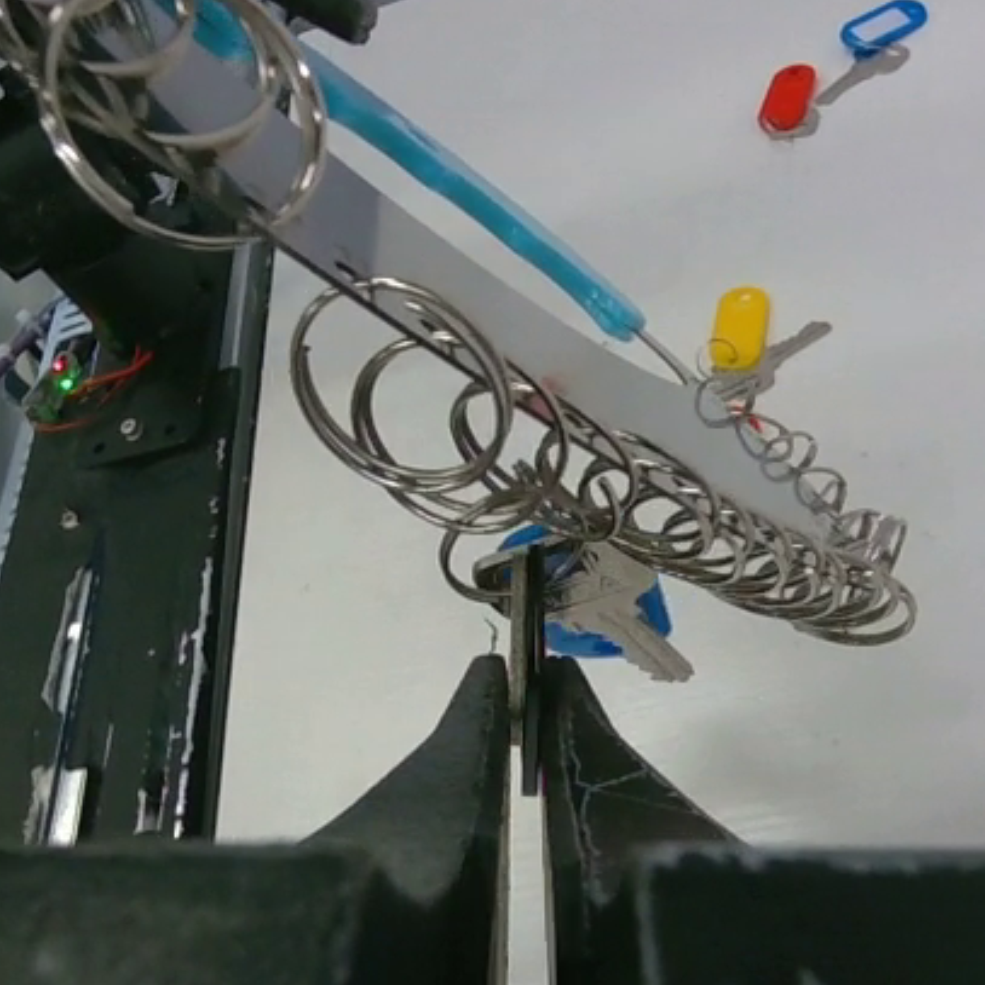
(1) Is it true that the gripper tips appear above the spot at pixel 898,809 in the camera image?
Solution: Yes.
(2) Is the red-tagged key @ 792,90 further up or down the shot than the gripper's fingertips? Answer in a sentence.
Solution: The red-tagged key @ 792,90 is further up in the shot.
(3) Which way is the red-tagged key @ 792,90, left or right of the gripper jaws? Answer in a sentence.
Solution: I'm going with right.
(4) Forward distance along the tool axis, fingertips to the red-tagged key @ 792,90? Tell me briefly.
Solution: Something like 39.5 cm.
